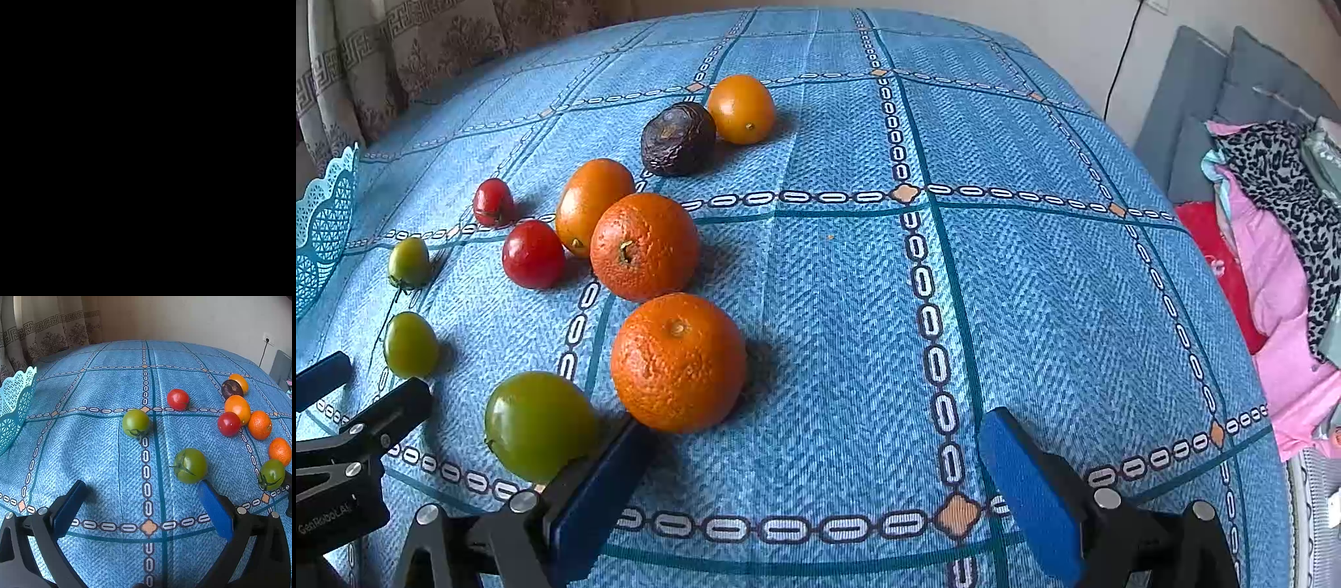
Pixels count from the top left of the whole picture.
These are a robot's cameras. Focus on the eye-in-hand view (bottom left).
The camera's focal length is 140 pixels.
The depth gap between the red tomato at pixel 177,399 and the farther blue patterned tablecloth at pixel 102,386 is 4.2 cm.
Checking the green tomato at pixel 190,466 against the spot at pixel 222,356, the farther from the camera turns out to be the spot at pixel 222,356.
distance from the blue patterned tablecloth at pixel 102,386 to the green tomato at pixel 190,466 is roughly 17.4 cm
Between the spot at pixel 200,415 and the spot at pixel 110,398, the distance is 12.1 cm.
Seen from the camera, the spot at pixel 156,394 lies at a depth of 18.5 cm.
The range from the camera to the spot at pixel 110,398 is 17.9 cm.
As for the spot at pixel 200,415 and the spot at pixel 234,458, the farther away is the spot at pixel 200,415.
